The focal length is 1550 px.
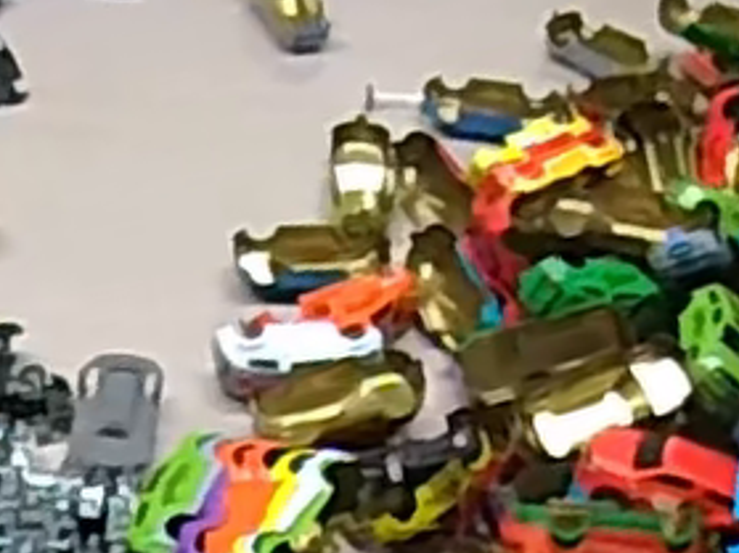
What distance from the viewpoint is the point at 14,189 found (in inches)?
26.36

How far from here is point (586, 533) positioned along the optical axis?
0.502 m

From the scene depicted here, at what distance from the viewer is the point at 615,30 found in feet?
2.618

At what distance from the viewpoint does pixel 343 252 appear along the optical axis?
2.163ft

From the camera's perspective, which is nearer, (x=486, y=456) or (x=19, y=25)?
(x=486, y=456)

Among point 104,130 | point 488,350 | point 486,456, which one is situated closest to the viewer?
point 486,456

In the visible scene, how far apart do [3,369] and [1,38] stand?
9.81 inches

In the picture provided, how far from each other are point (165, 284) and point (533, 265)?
148mm

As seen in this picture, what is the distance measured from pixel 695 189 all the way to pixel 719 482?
0.143 metres

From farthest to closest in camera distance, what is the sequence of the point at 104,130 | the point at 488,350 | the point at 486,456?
the point at 104,130, the point at 488,350, the point at 486,456

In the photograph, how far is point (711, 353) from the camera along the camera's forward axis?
1.917 feet

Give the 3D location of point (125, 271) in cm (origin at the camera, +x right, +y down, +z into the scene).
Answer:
(-10.1, -0.2, 63.4)

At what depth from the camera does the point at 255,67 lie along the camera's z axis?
2.517 feet

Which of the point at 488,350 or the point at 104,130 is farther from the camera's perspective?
the point at 104,130

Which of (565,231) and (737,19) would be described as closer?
(565,231)

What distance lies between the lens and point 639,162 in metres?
0.698

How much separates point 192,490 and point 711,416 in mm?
198

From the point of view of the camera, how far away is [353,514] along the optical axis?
1.740ft

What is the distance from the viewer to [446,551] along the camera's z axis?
1.718 feet

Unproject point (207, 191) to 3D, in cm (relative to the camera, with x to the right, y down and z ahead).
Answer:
(-7.2, -3.8, 68.5)

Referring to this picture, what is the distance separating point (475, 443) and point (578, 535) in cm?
5.6

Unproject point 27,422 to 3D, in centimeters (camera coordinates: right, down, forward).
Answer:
(-12.4, 5.3, 55.5)

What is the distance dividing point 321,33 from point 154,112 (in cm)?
10.5
